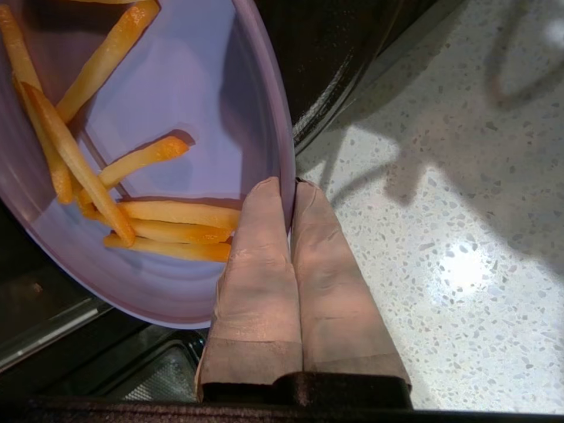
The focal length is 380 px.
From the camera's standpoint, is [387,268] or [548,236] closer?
[548,236]

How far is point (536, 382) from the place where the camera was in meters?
0.20

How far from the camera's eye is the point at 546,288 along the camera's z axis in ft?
0.61

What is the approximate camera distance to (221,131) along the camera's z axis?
0.470 ft

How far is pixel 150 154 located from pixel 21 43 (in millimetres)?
80

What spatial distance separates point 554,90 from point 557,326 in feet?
0.36

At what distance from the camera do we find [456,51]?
0.557 feet

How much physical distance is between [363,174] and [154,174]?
0.11 metres

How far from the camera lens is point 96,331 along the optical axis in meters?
0.25

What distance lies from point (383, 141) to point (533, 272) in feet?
0.31

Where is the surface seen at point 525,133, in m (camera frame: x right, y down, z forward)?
(0.102, -0.033, 0.167)

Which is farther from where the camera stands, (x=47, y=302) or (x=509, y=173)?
(x=47, y=302)

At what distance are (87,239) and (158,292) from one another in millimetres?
53

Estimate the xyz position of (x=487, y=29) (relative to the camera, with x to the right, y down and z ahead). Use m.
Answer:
(0.084, -0.075, 0.161)

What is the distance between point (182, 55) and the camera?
0.14 m

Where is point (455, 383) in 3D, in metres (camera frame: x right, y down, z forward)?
(0.103, 0.103, 0.232)

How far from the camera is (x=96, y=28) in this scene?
6.29 inches

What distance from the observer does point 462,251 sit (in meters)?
0.20

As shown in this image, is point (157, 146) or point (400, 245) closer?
point (157, 146)

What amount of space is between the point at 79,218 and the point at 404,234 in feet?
0.58

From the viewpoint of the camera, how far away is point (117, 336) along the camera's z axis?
25.6cm
